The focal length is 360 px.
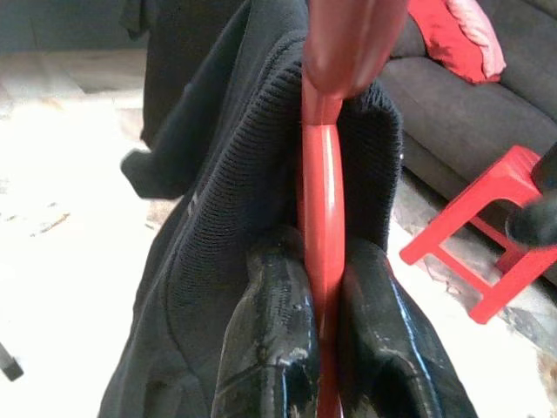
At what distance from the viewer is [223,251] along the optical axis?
0.10 m

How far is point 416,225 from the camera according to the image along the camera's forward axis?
1.33m

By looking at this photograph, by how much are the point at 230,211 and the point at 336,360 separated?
0.05 m

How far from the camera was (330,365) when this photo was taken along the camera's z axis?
0.07 meters

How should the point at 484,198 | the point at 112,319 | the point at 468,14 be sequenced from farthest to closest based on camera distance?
the point at 468,14
the point at 484,198
the point at 112,319

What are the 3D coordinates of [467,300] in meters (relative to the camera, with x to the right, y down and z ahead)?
(0.610, 0.296, 1.154)

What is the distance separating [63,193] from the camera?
95.6 cm

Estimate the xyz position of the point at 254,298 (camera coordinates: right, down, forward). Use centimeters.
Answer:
(-0.5, 1.6, 6.6)

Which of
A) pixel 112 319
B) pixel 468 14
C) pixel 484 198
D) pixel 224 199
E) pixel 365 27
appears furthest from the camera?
pixel 468 14

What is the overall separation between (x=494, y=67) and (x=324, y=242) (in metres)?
1.57

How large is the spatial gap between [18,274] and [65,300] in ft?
0.40

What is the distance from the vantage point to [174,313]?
0.12m

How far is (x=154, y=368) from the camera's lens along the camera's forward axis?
13.6 centimetres

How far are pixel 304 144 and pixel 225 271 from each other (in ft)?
0.17

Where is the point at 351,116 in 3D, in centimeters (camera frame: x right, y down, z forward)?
(1.5, -2.0, 7.6)

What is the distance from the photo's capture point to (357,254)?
0.08m

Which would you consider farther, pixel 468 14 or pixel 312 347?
pixel 468 14

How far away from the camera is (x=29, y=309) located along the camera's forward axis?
740 mm

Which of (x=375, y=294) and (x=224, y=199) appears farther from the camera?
(x=224, y=199)

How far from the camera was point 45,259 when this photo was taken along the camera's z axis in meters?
0.82

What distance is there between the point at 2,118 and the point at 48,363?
0.80 meters

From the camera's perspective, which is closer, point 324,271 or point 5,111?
point 324,271
